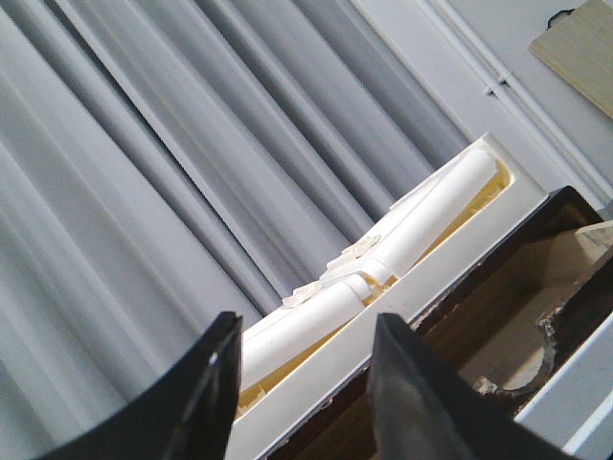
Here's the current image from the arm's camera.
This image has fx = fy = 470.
1. Estimate the camera's range to the spot at (554, 397). Answer in inches. A rough figure will do.
8 inches
2. From where this photo was taken, how far away is the spot at (134, 137)? Answer in inches. A rough figure will do.
35 inches
3. Determine the distance from the spot at (518, 324) to the spot at (283, 436). Answer in inches. A rough figure will do.
9 inches
4. How far does the camera sit from the spot at (283, 436)? Answer in inches. A rough figure will do.
12 inches
5. Are the camera and the spot at (564, 408) separated by more than 16 inches?
No
6. From the camera's point of view, is the spot at (473, 80) more than 26 inches away?
Yes
7. Depth of the spot at (190, 179) from the viewer? Answer in inches. A rough figure will do.
36 inches
